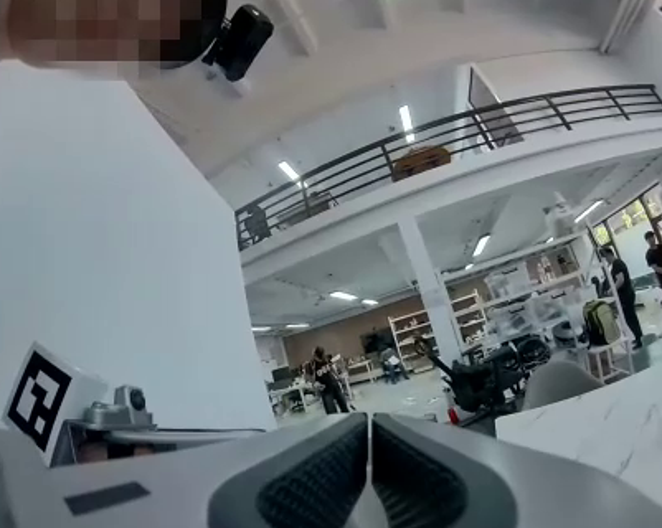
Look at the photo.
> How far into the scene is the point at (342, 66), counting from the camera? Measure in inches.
That's 136.0 inches.
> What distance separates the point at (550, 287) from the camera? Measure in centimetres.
Roughly 202.0 centimetres from the viewpoint.
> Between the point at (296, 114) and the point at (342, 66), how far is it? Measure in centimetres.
About 108.4 centimetres.
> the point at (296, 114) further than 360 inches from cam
No
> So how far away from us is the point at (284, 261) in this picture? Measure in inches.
Roughly 127.9 inches from the viewpoint.
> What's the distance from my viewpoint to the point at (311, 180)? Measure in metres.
I'd say 3.761 metres.
